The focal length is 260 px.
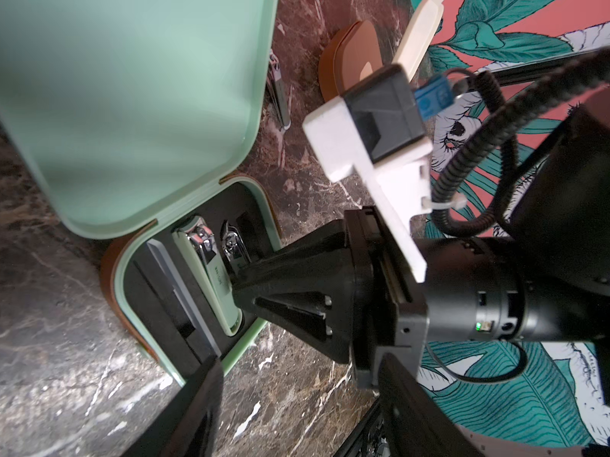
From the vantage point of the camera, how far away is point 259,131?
203 mm

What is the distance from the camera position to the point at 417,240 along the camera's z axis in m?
0.159

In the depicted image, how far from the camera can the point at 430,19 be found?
330 mm

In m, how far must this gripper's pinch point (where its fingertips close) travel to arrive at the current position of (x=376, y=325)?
0.047

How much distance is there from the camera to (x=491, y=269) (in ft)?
0.449

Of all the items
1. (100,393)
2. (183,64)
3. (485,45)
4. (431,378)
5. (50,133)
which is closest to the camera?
(50,133)

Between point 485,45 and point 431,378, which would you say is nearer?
point 485,45

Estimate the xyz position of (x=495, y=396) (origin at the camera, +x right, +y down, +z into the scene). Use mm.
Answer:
(500, 413, 696)

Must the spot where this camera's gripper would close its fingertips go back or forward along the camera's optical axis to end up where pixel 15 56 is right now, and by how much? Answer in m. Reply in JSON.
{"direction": "back", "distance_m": 0.024}

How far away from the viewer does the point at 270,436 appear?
251mm

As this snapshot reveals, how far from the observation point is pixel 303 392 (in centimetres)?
29.2

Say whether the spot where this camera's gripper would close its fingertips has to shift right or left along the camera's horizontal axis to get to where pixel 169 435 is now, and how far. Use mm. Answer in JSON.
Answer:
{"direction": "left", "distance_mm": 30}

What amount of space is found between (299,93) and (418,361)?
220 millimetres

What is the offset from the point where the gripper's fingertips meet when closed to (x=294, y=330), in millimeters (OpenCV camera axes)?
(-5, 11, 65)

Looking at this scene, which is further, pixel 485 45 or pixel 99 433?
pixel 485 45

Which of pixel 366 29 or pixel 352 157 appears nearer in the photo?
pixel 352 157

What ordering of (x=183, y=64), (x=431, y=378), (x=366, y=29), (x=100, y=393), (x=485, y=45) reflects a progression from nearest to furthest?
(x=183, y=64)
(x=100, y=393)
(x=366, y=29)
(x=485, y=45)
(x=431, y=378)

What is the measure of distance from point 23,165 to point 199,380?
10.9 centimetres

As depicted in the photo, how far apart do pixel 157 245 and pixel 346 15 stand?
0.317 meters

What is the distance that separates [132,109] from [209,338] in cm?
12.8

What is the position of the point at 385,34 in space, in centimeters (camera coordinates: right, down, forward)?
(12.4, -28.0, 39.0)

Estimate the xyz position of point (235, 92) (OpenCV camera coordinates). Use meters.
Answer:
(-0.037, -0.067, 0.132)

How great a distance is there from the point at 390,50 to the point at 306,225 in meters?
0.335

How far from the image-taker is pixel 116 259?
0.385 feet

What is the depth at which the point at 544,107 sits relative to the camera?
0.278 ft

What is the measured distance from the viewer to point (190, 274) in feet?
0.493

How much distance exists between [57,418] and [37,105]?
0.130 meters
